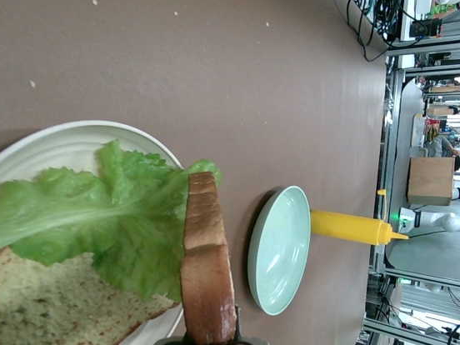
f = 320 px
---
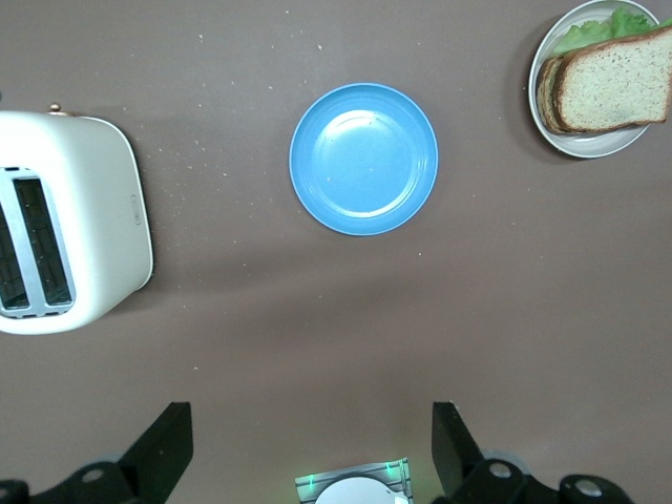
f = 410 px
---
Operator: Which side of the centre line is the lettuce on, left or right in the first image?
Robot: left
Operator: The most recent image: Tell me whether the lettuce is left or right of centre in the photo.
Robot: right
